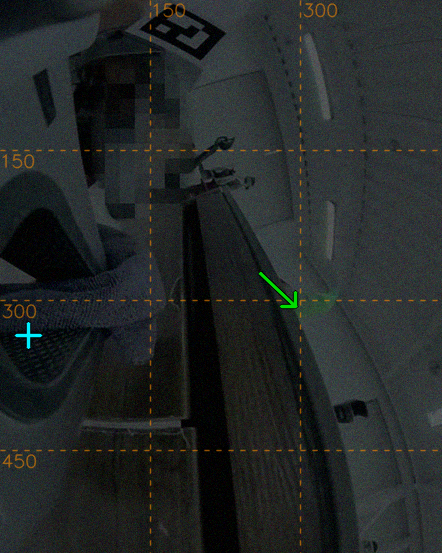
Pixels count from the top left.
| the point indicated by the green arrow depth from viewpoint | 505 mm |
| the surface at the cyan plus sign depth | 65 mm |
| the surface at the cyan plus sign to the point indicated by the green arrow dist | 537 mm |
